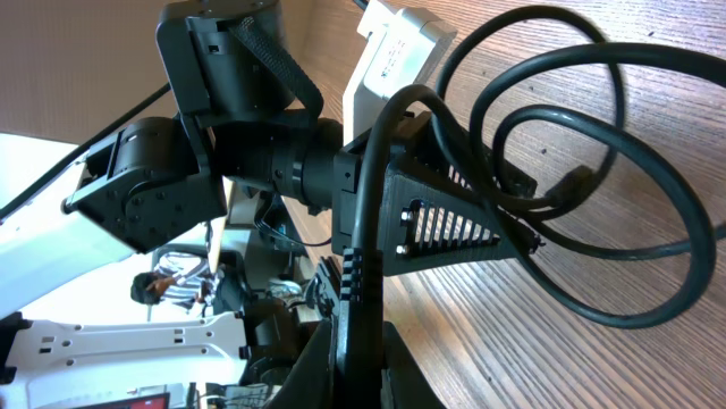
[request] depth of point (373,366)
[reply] 3.1 in.
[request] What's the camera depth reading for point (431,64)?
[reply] 7.2 in.
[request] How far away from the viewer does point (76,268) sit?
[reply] 9.6 in.
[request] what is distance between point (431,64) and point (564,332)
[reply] 8.4 in.
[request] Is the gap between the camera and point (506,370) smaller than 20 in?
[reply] Yes.
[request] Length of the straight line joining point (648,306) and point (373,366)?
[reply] 8.8 in.
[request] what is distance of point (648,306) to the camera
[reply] 8.7 in.
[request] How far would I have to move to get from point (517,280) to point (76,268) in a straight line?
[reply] 12.8 in.
